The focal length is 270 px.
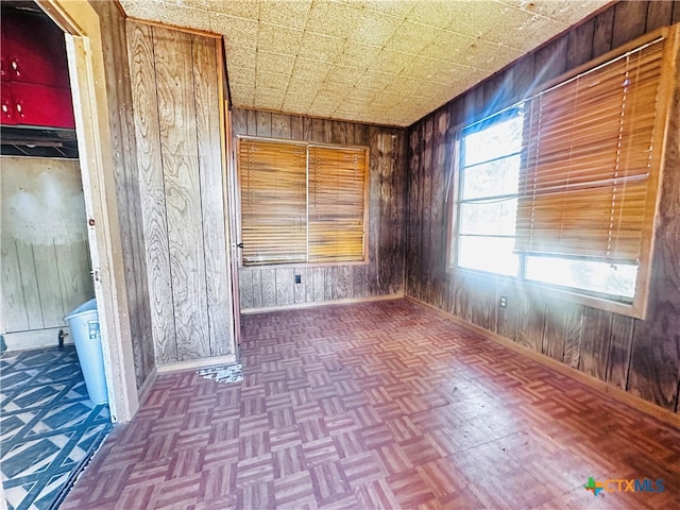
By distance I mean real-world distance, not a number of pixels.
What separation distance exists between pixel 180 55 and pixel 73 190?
5.65 ft

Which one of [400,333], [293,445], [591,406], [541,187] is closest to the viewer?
[293,445]

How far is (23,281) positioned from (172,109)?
2.22 metres

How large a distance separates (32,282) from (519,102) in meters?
4.88

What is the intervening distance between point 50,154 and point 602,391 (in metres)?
4.98

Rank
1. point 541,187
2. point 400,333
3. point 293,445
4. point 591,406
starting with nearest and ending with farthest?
point 293,445 < point 591,406 < point 541,187 < point 400,333

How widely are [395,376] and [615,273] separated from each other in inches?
68.1

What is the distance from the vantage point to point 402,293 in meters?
4.52

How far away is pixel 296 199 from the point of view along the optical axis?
12.8ft

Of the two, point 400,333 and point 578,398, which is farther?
point 400,333

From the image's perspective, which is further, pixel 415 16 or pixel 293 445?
pixel 415 16

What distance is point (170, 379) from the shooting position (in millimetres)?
2137

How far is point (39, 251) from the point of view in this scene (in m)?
2.59

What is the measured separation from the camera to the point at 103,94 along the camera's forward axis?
158 cm

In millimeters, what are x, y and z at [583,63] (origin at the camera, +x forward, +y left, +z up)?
(2027, -1825, 1436)

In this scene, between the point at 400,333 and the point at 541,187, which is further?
the point at 400,333

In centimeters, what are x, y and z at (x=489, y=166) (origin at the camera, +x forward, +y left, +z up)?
(294, -162, 96)

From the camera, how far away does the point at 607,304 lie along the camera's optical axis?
1.91 meters

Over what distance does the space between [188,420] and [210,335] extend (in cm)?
76

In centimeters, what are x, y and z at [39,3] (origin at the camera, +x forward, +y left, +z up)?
(122, 135, 113)

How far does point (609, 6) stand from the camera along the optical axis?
1851 mm

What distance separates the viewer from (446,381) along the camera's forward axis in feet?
6.88

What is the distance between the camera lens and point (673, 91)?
1.60 m
